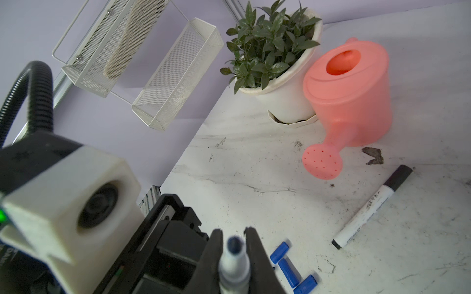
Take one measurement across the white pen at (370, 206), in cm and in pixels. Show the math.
True size ≈ 13.7 cm
Edges: (335, 246), (408, 166)
Size in pixels = sqrt((408 - 335)^2 + (246 - 166)^2) = 108 px
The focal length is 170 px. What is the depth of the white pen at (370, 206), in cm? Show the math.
Depth = focal length * true size / size in pixels = 170 * 13.7 / 108 = 21.6 cm
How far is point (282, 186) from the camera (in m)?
0.329
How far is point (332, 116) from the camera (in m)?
0.224
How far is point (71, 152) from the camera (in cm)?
6.7
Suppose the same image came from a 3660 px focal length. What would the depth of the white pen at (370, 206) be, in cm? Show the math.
Depth = focal length * true size / size in pixels = 3660 * 13.7 / 108 = 464.3 cm
